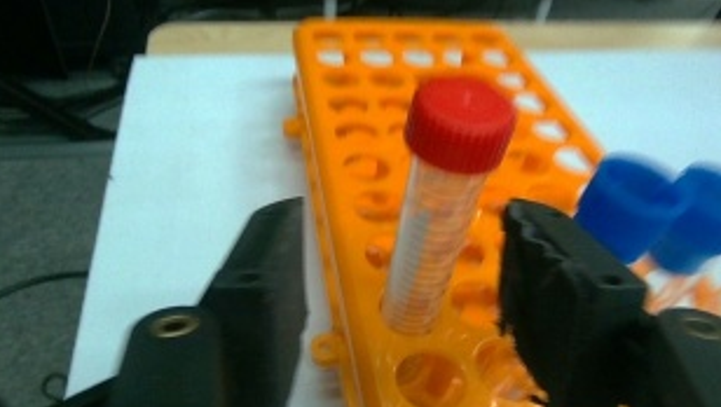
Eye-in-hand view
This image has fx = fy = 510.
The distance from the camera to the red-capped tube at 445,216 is 111 millimetres.
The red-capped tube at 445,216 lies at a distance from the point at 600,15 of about 2417 millimetres.
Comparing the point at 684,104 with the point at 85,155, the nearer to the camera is the point at 684,104.
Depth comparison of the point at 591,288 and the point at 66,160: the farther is the point at 66,160.
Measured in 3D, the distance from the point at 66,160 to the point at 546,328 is 1349 millimetres.
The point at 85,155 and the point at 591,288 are 1353 millimetres apart.
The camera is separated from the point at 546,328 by 79 millimetres.
